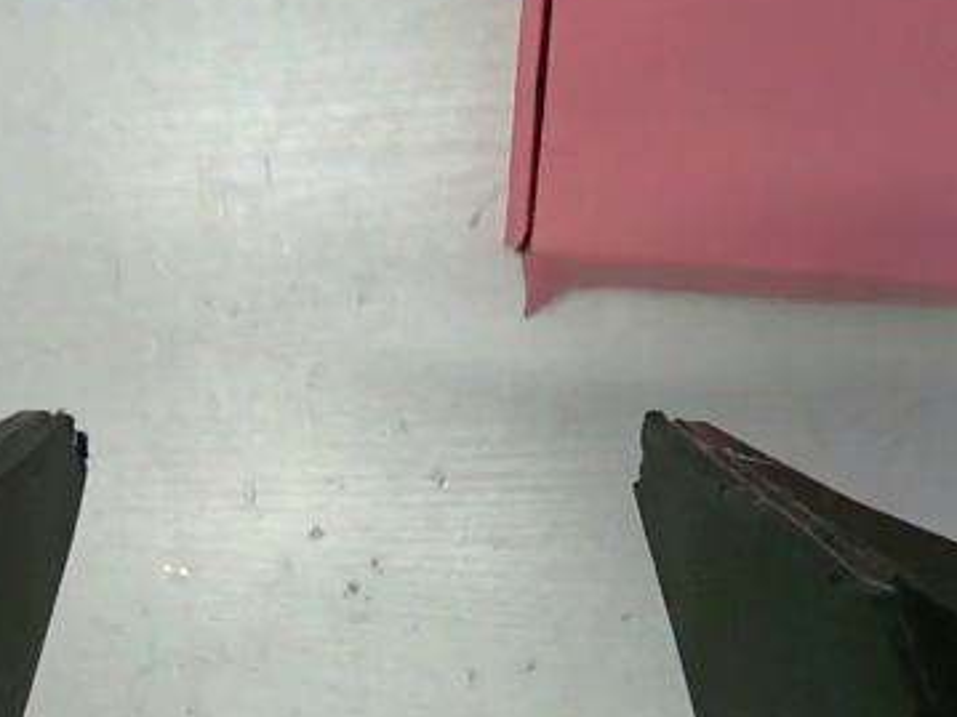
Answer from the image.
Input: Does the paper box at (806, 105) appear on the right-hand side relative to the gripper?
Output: Yes
